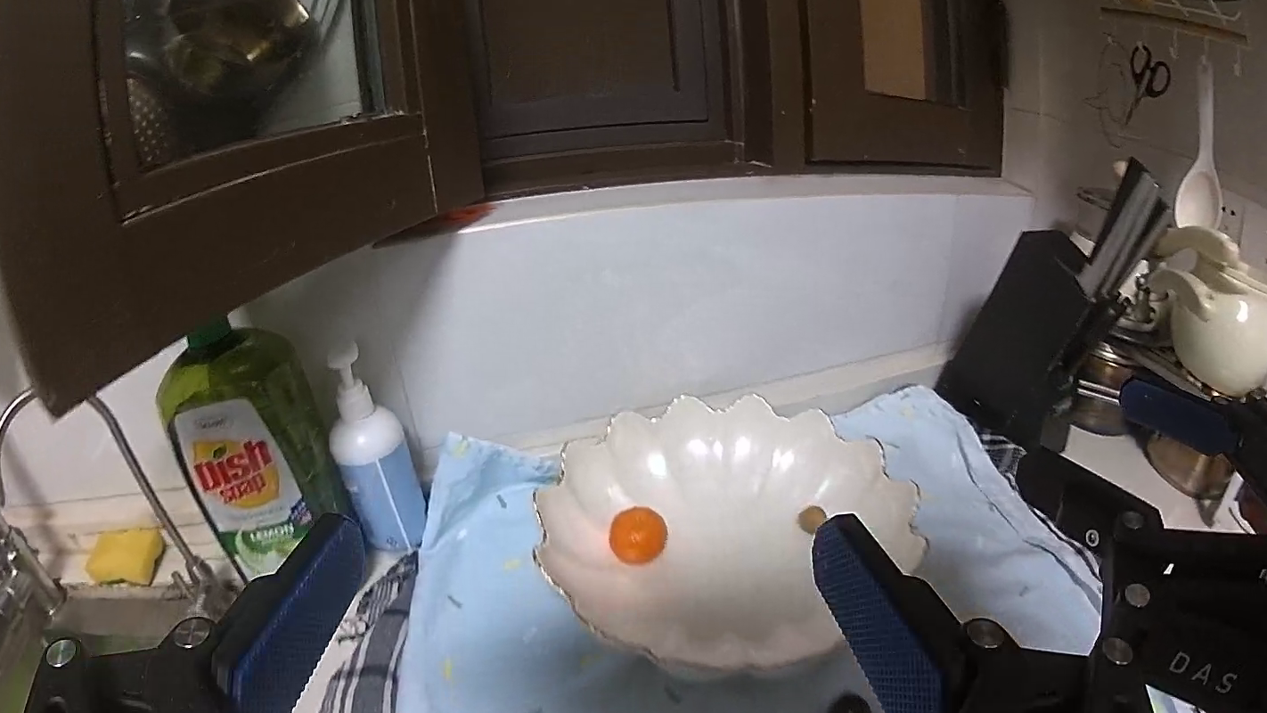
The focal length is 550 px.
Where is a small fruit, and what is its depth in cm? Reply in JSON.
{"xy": [636, 534], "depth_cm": 39.0}
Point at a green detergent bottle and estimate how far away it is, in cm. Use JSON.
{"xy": [240, 417], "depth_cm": 29.7}
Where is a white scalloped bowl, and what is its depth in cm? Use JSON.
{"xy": [730, 598], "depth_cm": 36.1}
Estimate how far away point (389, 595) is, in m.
0.380
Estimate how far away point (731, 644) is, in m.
0.317
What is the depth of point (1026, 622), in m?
0.278
